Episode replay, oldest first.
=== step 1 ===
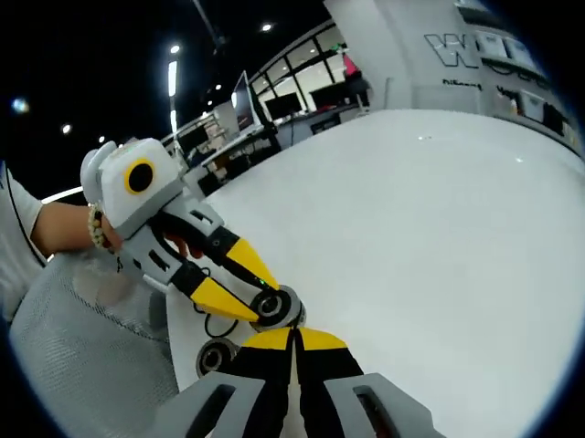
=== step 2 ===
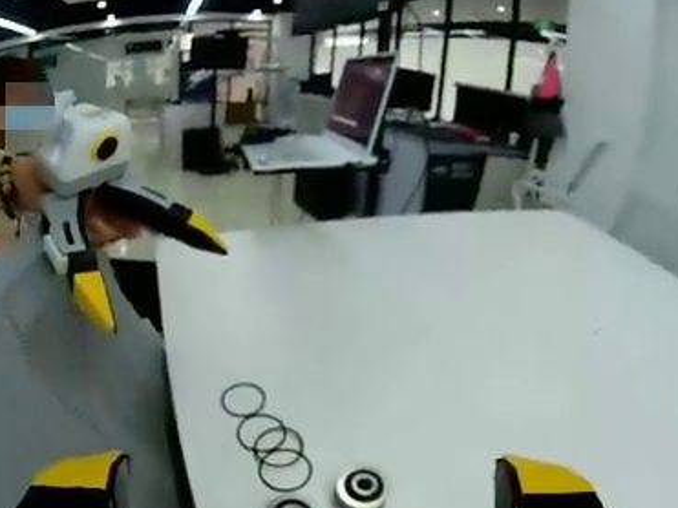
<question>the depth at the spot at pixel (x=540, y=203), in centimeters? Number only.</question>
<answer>211.2</answer>
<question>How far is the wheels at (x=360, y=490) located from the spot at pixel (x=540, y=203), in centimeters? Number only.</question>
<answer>227.1</answer>
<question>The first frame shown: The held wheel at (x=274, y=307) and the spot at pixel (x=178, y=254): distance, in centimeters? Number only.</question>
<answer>8.9</answer>
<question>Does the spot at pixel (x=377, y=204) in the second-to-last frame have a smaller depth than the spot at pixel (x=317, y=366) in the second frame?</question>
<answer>Yes.</answer>
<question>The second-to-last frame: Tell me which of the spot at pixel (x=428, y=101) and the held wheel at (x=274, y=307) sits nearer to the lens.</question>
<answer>held wheel at (x=274, y=307)</answer>
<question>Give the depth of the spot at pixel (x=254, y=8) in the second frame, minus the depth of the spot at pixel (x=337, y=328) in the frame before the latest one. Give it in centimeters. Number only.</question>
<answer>482.6</answer>
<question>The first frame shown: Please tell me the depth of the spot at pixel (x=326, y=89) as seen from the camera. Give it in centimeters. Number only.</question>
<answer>267.6</answer>
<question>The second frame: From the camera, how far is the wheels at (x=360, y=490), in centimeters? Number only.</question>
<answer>25.0</answer>
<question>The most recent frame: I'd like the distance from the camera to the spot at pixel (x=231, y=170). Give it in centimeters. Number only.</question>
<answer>385.3</answer>
